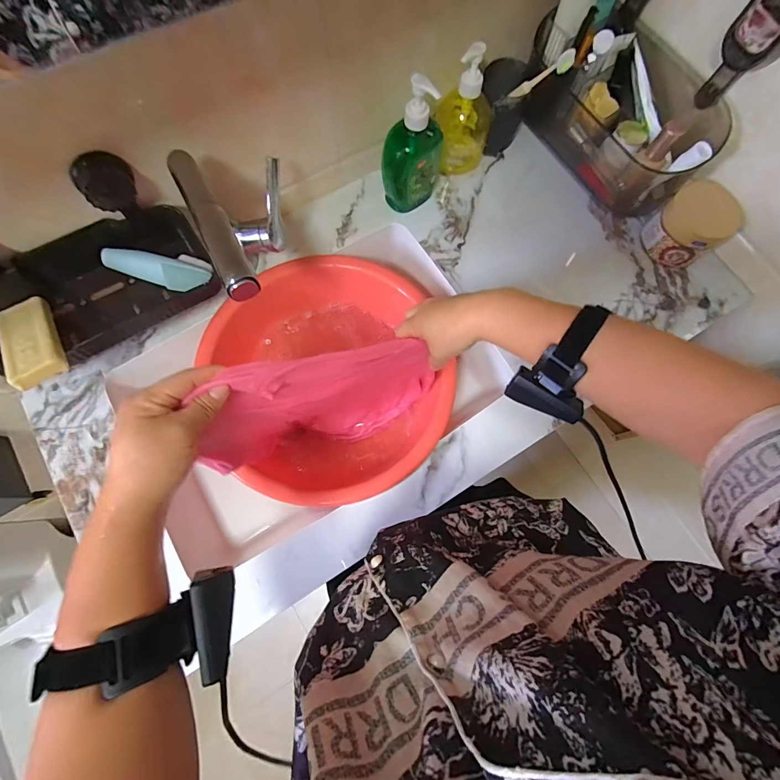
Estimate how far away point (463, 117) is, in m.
0.56
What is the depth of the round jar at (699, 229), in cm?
60.0
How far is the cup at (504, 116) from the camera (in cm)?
62.6
